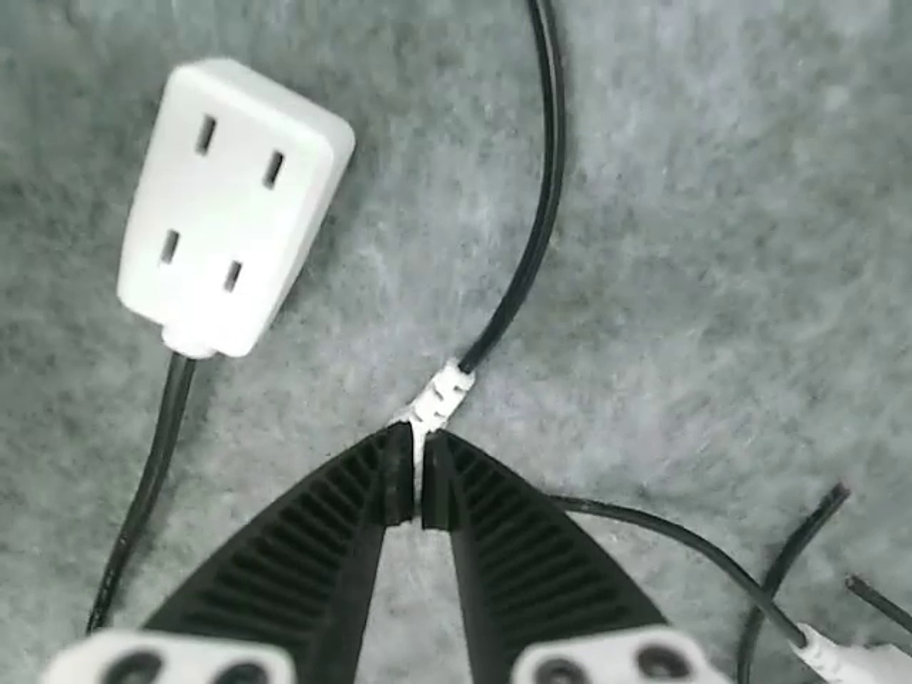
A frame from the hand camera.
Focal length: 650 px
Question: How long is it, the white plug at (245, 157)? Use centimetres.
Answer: 5.7

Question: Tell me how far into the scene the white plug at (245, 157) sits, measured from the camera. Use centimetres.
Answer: 11.7

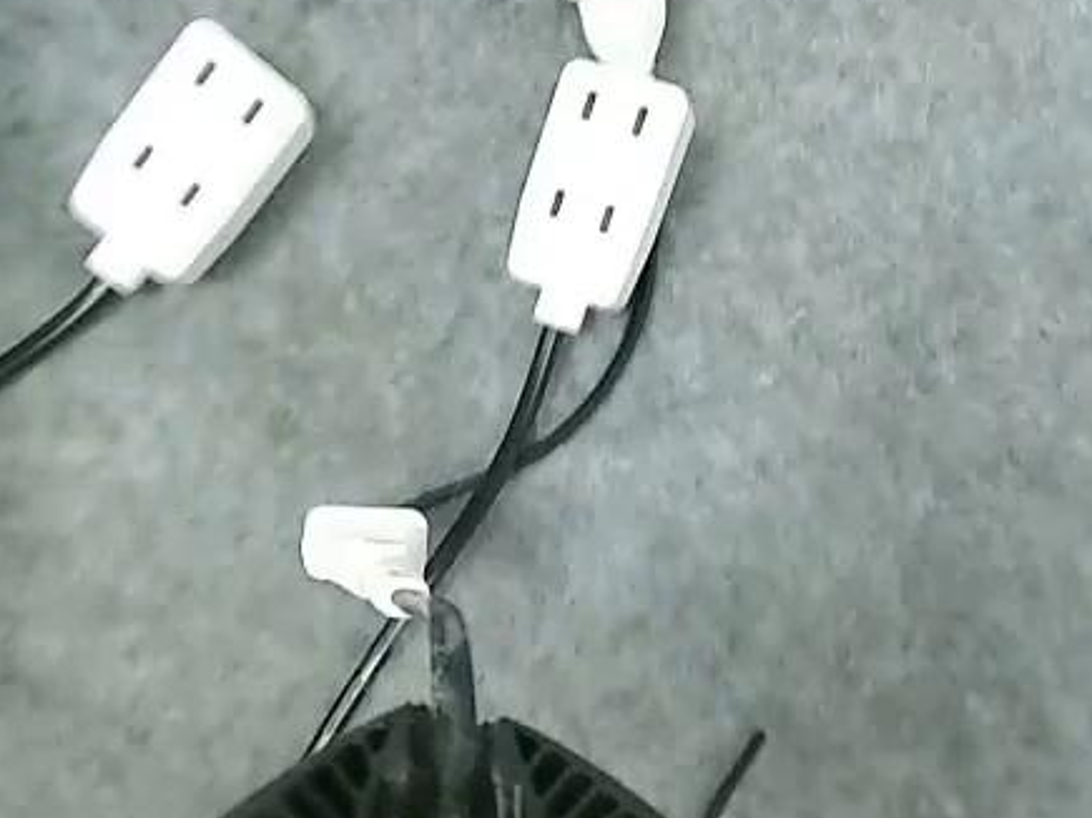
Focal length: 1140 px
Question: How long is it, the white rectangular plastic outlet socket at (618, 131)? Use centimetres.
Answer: 6.4

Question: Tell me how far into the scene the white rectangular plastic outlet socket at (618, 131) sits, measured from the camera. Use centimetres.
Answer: 28.2

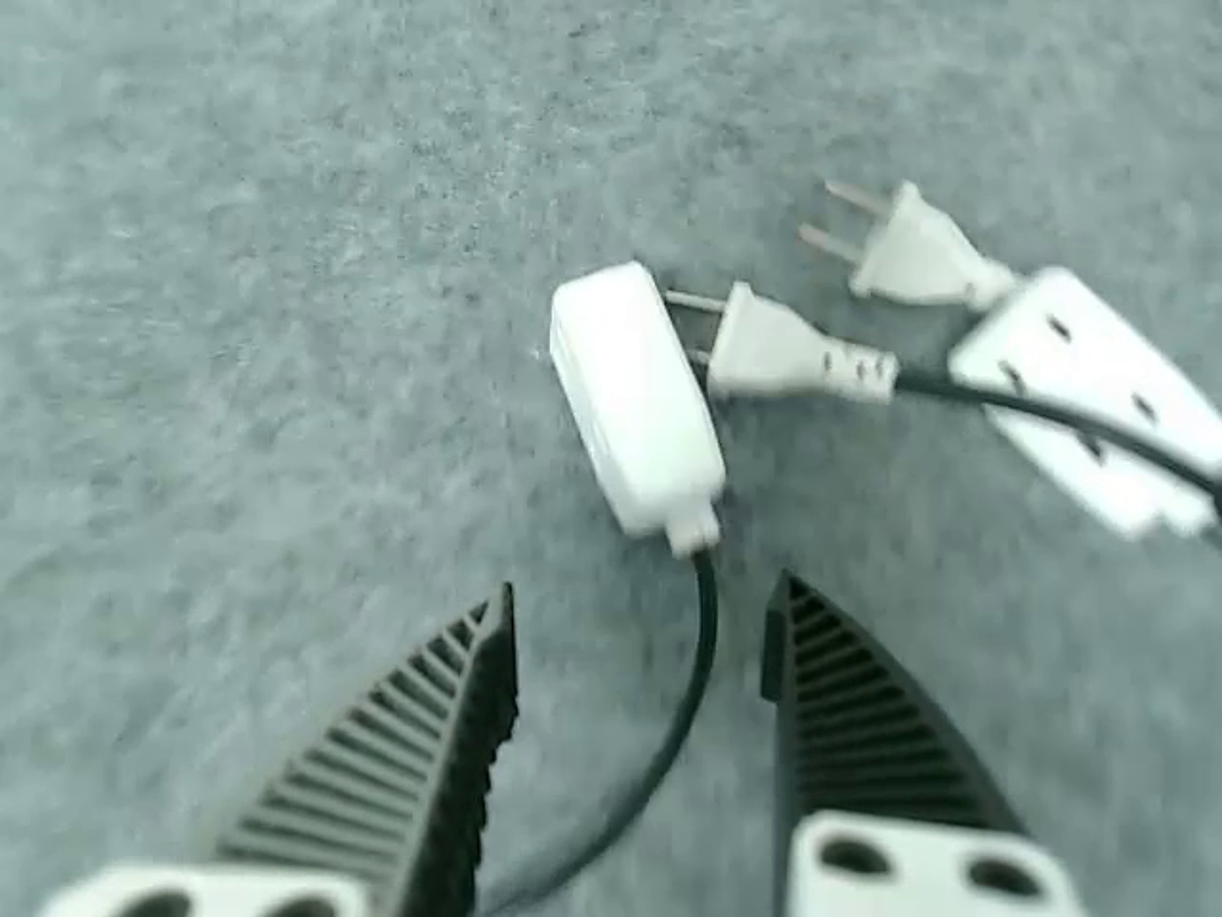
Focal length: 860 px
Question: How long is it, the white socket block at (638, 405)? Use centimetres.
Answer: 5.0

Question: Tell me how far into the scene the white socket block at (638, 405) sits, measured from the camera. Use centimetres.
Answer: 14.7

